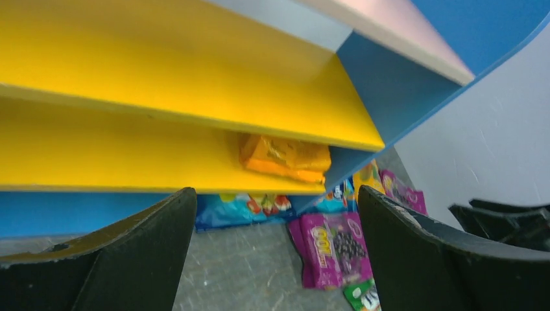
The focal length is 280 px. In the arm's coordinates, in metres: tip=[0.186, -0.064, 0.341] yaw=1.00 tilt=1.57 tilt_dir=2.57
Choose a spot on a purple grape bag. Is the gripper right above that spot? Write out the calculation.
Purple grape bag: pixel (327, 234)
Where the gripper would land: (227, 238)
Error right in the picture ≈ 0.263 m
Error up in the picture ≈ 0.137 m
Picture right, in the arm's axes = (cos(yaw), sin(yaw)) = (cos(1.00), sin(1.00)) = (0.540, 0.841)
Picture up, in the arm's axes = (-sin(yaw), cos(yaw)) = (-0.841, 0.540)
Move = error right × picture right + error up × picture up = 0.263 × (0.540, 0.841) + 0.137 × (-0.841, 0.540) = (0.027, 0.295) m
Target = tip + move = (0.186, -0.064) + (0.027, 0.295) = (0.213, 0.231) m
Length of the move = √(0.027² + 0.295²) = 0.296 m
Lined up (within 0.02 m)? 0.296 ≥ 0.02, so no
